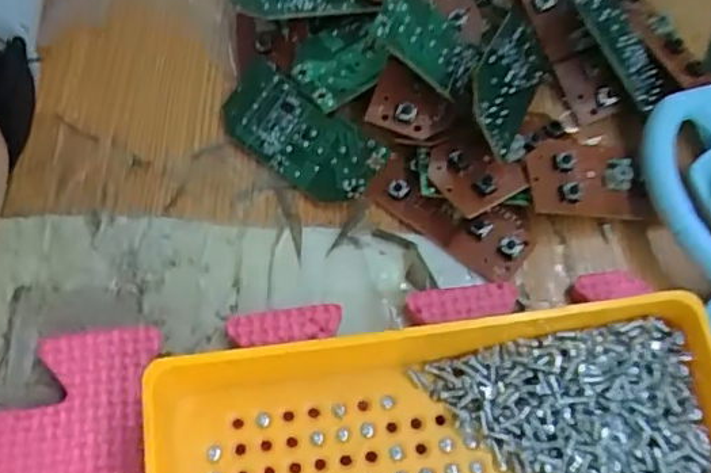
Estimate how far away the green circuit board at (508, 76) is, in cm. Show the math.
Edge pixels: (516, 10), (501, 159)
Physical size ≈ 5.1 cm
Size in pixels = √((516 - 501)² + (159 - 10)²) = 150 px
Focal length ≈ 760 px
Depth = focal length × physical size / size in pixels = 760 × 5.1 / 150 = 25.8 cm
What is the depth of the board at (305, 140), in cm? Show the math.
Edge pixels: (231, 91), (367, 185)
Physical size ≈ 5.8 cm
Size in pixels = √((367 - 231)² + (185 - 91)²) = 165 px
Depth = focal length × physical size / size in pixels = 760 × 5.8 / 165 = 26.7 cm
